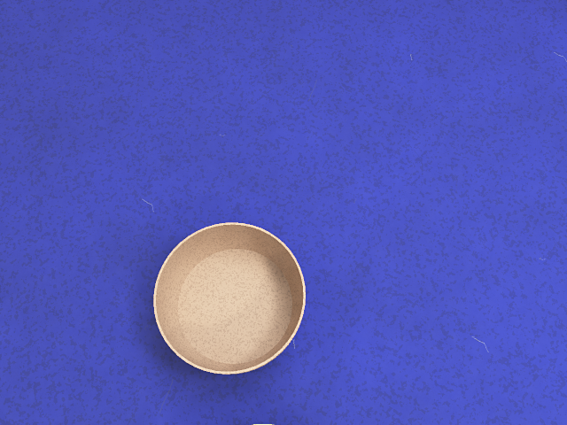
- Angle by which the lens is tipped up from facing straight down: 20 degrees
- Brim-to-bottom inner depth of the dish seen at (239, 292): 39mm
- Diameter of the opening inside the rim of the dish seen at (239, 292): 97mm
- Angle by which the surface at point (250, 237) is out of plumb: 9 degrees
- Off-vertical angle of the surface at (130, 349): 90 degrees
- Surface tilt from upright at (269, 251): 17 degrees
